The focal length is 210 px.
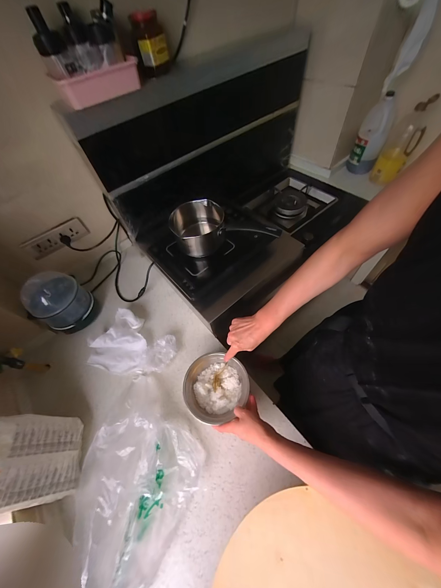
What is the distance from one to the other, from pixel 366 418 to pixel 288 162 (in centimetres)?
130.0

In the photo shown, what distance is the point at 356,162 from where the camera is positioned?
1063 millimetres

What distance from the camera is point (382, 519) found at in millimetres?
280

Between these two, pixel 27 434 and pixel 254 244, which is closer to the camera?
pixel 27 434

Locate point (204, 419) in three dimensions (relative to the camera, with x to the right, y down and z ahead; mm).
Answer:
(-40, 305, 513)

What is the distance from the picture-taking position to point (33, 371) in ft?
2.13

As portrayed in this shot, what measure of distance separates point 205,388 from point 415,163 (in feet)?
1.91

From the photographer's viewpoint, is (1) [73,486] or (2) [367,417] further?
(1) [73,486]

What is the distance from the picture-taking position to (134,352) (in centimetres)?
65.7

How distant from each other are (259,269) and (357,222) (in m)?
0.40

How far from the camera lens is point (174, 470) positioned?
0.48 meters

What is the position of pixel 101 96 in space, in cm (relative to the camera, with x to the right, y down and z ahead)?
(-28.5, -47.2, 50.5)

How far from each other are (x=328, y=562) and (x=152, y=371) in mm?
499

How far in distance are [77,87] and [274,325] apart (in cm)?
68.1

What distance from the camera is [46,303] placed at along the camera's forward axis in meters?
0.62

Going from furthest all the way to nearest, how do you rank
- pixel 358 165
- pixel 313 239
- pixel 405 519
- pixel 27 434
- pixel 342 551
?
pixel 358 165
pixel 313 239
pixel 27 434
pixel 342 551
pixel 405 519

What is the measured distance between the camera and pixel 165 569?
0.42 meters

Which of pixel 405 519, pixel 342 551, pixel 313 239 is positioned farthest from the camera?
pixel 313 239

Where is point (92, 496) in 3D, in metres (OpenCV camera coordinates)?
(-0.285, 0.453, 0.472)

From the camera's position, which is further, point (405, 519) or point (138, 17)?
point (138, 17)

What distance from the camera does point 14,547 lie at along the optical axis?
451 mm

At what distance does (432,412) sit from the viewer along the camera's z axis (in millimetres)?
209

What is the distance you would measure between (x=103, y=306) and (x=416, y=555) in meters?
0.89
